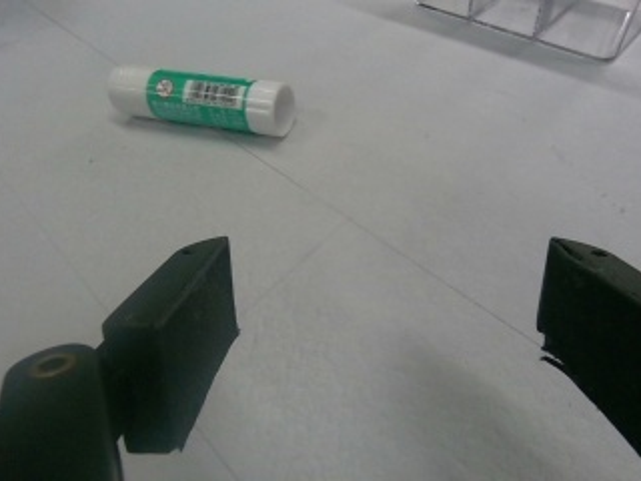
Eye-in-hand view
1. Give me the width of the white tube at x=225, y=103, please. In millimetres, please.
23 mm.
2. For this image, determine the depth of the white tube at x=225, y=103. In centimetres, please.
20.4 cm.
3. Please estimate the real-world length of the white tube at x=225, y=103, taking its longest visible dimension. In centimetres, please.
9.7 cm.
